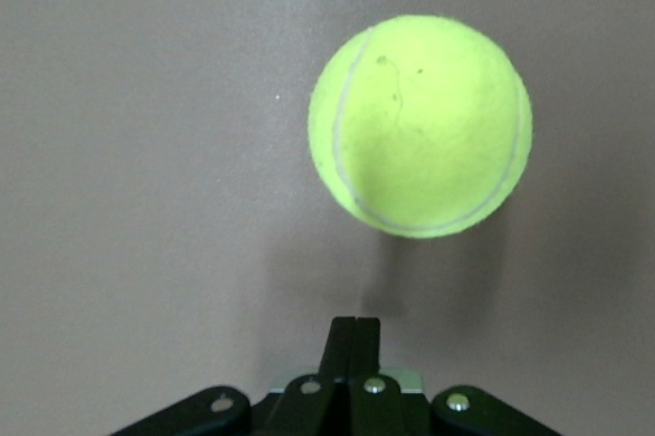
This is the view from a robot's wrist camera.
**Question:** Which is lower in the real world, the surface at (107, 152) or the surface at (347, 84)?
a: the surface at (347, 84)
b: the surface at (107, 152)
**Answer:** b

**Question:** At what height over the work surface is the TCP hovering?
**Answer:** 2.0 centimetres

